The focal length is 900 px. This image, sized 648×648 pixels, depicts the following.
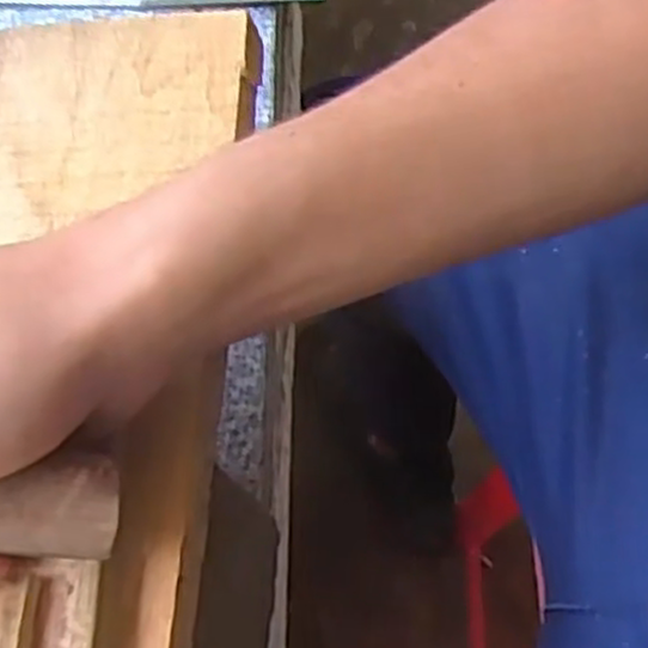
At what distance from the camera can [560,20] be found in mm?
256

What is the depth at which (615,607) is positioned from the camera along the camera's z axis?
1.346 feet

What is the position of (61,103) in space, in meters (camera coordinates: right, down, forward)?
(-0.094, -0.080, 0.322)

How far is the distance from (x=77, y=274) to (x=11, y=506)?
0.175 ft

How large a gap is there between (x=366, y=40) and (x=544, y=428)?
2.958 feet

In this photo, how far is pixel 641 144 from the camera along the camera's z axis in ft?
0.88

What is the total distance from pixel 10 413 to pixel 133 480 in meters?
0.07

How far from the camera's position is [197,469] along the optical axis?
27.1 cm

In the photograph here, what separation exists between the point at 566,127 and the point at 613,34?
0.109ft

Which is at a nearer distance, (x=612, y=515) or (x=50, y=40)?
(x=50, y=40)

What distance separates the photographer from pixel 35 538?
0.21 meters

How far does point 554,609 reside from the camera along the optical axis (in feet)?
1.44

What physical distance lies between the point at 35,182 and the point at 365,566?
70.3 centimetres

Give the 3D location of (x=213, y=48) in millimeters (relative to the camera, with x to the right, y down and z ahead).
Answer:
(-41, -102, 326)

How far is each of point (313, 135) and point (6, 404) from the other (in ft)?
0.33

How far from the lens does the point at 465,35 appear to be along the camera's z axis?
0.26m

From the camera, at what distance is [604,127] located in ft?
0.85

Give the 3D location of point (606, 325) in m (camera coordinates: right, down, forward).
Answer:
(0.142, 0.001, 0.446)

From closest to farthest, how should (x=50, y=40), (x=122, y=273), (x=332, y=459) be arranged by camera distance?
1. (x=122, y=273)
2. (x=50, y=40)
3. (x=332, y=459)

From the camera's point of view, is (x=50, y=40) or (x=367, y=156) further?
(x=50, y=40)

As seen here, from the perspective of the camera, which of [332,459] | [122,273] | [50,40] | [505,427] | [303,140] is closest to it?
[122,273]

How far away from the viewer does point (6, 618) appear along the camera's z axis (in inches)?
9.24
